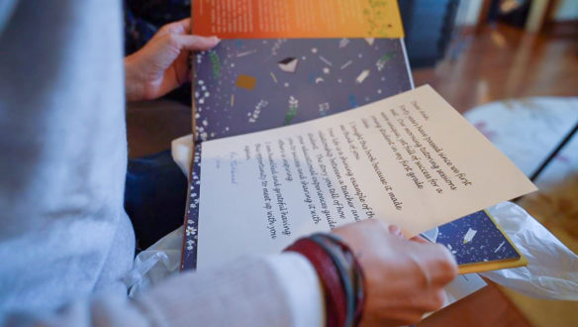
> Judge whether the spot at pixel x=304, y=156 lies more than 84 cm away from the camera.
No.
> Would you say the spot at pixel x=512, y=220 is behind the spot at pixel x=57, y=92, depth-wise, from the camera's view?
Yes.
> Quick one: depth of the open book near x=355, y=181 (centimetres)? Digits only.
36.7
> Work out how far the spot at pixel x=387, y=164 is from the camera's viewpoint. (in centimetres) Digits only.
37.2
